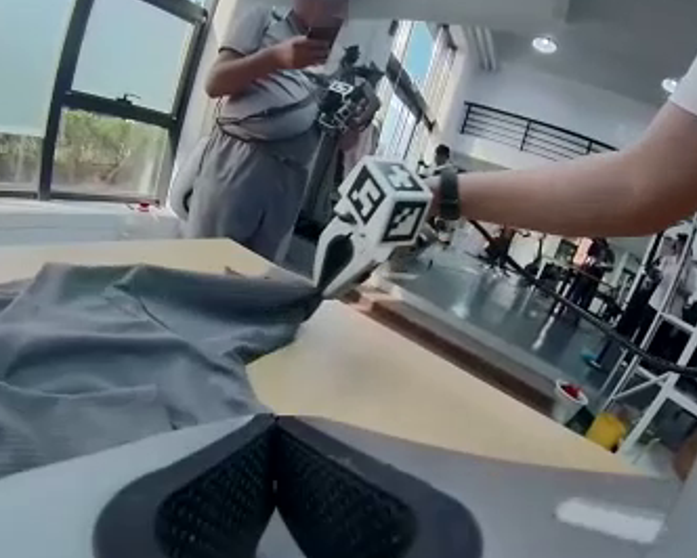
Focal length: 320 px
How big is the depth gap between the point at (11, 36) and the point at (450, 372), in meters? A rough figure will do.
0.2 m
Estimate how far from the lens the point at (425, 47) is. [meters] A rough figure will do.
4.8 m
What is the depth value of the point at (341, 156), in meters? A rough figure will do.
3.0 m
